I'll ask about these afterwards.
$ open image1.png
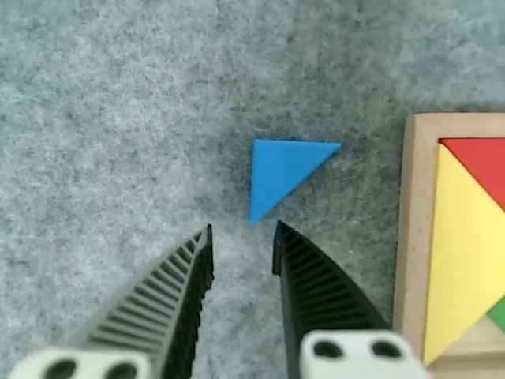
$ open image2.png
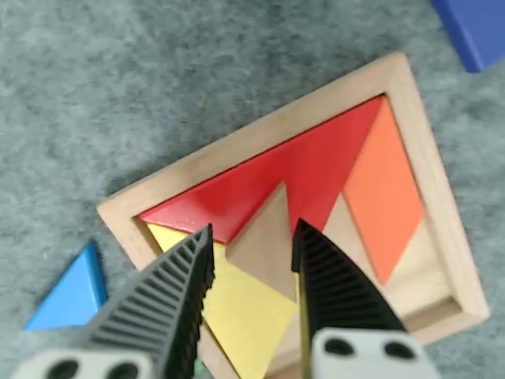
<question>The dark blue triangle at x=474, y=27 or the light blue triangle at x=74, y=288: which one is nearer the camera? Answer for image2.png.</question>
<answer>the dark blue triangle</answer>
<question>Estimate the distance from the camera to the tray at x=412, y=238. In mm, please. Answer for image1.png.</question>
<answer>136 mm</answer>
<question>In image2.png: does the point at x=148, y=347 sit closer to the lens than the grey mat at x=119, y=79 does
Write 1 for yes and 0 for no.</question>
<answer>1</answer>
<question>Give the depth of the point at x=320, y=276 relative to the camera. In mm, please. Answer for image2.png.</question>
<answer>96 mm</answer>
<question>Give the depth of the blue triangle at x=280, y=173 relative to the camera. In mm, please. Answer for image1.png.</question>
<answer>130 mm</answer>
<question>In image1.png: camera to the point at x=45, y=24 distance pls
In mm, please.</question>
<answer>124 mm</answer>
